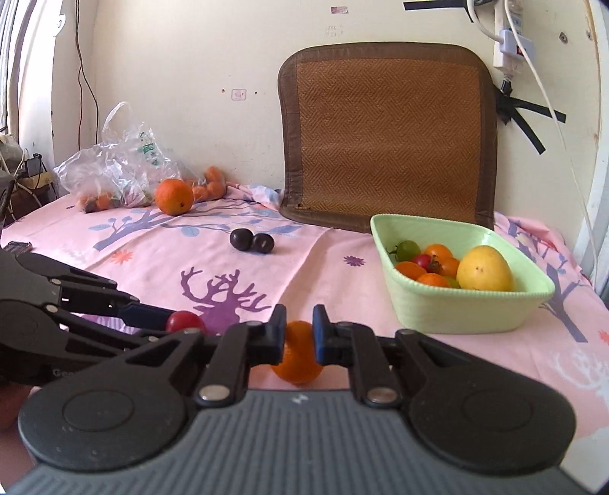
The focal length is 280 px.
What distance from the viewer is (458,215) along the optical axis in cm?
43.5

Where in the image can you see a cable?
(547,99)

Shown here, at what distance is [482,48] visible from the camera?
0.325 m

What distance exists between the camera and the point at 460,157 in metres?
0.401

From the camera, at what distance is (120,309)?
0.551 feet

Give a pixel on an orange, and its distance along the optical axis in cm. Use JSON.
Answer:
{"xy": [298, 360], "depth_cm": 13.5}

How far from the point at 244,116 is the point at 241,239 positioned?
0.322 m

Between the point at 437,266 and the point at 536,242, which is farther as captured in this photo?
the point at 536,242

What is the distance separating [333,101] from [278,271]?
12.93 inches

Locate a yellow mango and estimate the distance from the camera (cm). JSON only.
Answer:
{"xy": [483, 269], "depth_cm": 20.4}

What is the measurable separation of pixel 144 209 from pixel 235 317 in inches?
14.43

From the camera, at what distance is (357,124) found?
45.2 cm

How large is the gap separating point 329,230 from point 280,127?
0.245 meters

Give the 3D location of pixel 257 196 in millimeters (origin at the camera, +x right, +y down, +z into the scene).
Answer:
(-76, -93, 541)

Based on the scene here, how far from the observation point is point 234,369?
0.066m

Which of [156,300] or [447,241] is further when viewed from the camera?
[447,241]

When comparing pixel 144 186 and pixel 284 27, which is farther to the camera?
pixel 144 186

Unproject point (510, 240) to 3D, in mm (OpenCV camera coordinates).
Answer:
(347, -6, 368)

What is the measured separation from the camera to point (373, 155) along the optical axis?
1.503ft

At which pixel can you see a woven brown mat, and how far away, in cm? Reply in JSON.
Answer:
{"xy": [388, 137], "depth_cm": 43.9}

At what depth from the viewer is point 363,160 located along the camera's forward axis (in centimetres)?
46.8
